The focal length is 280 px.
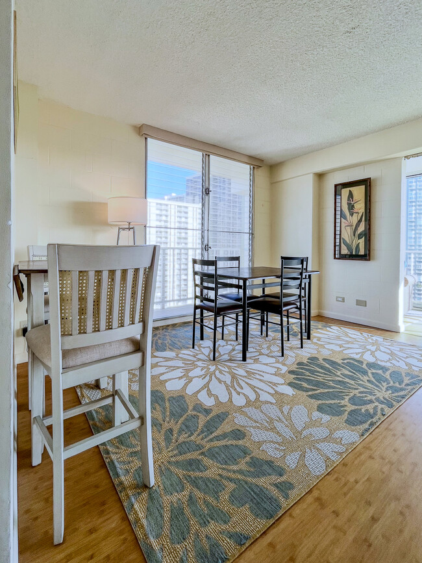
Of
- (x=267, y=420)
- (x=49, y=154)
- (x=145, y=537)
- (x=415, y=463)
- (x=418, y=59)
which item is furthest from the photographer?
(x=49, y=154)

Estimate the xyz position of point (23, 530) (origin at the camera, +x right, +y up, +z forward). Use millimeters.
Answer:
(-686, -907, 1011)

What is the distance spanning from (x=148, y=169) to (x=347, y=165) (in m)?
2.83

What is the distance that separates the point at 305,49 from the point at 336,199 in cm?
252

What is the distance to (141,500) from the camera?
1.12 metres

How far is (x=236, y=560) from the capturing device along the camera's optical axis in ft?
2.99

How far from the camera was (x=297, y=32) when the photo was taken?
197cm

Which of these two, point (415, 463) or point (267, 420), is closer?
point (415, 463)

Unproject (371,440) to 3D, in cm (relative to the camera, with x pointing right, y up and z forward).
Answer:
(87, -86, 150)

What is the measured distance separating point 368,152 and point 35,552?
472 cm

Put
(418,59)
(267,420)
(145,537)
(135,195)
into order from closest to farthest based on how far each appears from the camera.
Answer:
(145,537) < (267,420) < (418,59) < (135,195)

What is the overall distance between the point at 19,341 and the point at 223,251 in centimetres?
297

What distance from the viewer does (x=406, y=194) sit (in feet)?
12.3

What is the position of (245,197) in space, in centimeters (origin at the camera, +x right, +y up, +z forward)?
(59, 145, 477)

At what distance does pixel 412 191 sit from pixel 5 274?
5901mm

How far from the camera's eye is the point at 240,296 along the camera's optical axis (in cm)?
344

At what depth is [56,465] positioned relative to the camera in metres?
0.98

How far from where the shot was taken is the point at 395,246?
3672 mm

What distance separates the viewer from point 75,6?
179cm

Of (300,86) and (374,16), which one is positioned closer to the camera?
(374,16)

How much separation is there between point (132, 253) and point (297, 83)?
2.55m

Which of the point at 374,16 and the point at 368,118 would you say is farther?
the point at 368,118

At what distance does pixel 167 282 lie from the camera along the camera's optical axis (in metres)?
3.91
